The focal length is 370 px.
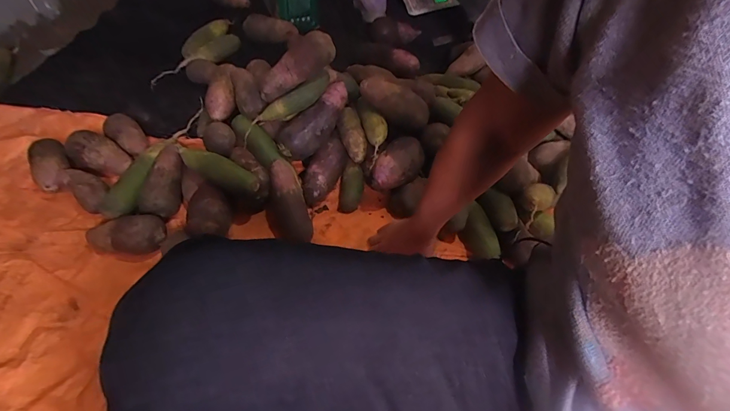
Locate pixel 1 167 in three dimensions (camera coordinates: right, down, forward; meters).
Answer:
(-0.785, -0.082, 0.801)

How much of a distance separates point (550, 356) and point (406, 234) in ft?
0.984

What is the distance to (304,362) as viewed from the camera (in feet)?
0.647

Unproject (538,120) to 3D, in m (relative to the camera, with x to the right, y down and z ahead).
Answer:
(0.156, -0.076, 0.334)

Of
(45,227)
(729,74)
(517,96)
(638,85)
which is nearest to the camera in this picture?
(729,74)

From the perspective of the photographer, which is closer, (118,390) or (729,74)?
(729,74)

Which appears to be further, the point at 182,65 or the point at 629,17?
the point at 182,65

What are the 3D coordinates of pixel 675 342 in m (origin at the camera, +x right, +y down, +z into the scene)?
(0.136, 0.060, 0.163)

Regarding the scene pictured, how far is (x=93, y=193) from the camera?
0.715 metres

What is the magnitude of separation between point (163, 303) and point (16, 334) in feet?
2.041

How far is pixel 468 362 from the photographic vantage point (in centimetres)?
25.0

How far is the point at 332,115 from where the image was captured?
79.4 centimetres

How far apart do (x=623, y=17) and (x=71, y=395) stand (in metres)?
0.753

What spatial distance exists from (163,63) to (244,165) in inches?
22.70

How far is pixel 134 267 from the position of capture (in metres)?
0.679

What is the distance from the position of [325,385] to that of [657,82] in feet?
0.718

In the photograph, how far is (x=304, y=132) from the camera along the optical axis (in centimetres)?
76.6

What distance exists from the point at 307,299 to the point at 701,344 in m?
0.182

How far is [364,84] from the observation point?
0.791 metres

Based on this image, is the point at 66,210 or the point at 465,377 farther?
the point at 66,210

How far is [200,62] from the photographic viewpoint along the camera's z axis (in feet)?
3.286

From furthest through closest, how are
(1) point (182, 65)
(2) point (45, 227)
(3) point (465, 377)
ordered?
(1) point (182, 65), (2) point (45, 227), (3) point (465, 377)

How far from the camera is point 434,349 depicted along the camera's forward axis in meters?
0.239
